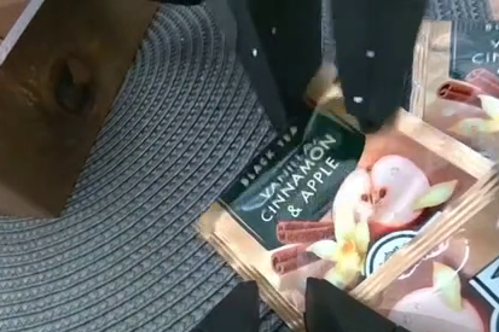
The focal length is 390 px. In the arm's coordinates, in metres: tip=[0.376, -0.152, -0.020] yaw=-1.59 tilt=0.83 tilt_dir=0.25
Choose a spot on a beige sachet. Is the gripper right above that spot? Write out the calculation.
Beige sachet: pixel (360, 207)
Going straight down, the gripper lands at: (278, 289)
Gap right in the picture ≈ 0.024 m
Gap up in the picture ≈ 0.013 m
Picture right, in the arm's axes = (cos(yaw), sin(yaw)) = (cos(-1.59), sin(-1.59)) = (-0.019, -1.000)
Picture up, in the arm's axes = (-sin(yaw), cos(yaw)) = (1.000, -0.019)
Move = gap right × picture right + gap up × picture up = 0.024 × (-0.019, -1.000) + 0.013 × (1.000, -0.019) = (0.013, -0.024) m
Goal = tip + move = (0.376, -0.152) + (0.013, -0.024) = (0.389, -0.176) m
Distance to move = √(0.013² + (-0.024)²) = 0.027 m
Lined up (within 0.02 m)? 0.027 ≥ 0.02, so no
